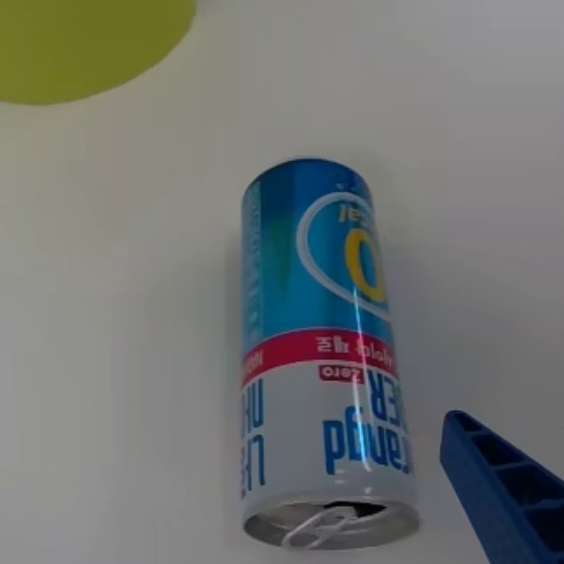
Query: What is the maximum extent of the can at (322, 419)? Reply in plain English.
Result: About 136 mm.
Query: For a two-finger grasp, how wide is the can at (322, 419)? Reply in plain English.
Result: It measures about 49 mm.
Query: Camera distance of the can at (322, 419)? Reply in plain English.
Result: The depth is 199 mm.
